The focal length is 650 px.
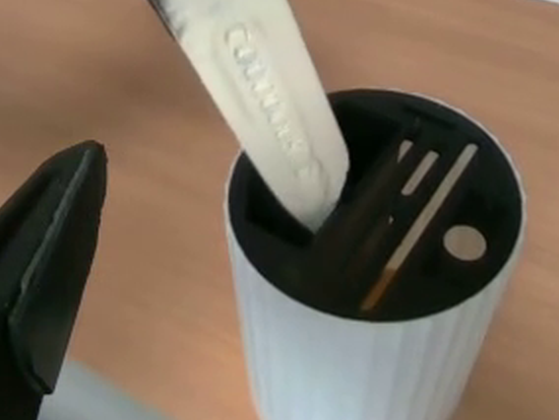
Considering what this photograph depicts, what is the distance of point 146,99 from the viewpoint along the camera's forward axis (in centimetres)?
63.7

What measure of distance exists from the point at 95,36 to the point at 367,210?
1.650ft

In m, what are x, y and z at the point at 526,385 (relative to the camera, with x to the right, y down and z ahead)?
(0.163, 0.115, 0.420)

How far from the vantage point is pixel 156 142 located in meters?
0.597

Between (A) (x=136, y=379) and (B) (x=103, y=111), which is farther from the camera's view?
(B) (x=103, y=111)

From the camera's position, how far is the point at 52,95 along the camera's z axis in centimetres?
65.6

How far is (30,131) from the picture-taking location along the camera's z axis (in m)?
0.625

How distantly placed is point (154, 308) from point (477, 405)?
0.779 ft

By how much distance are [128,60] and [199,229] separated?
0.253 metres

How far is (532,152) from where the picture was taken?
546mm

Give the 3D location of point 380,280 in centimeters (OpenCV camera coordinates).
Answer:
(4.9, 3.4, 30.6)

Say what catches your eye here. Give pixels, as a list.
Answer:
- cup [355, 184]
- blade [260, 91]

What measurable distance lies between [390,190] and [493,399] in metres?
0.175

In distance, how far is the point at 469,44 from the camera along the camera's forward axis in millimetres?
645

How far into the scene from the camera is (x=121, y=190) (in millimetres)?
562

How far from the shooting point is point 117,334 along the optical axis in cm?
47.3
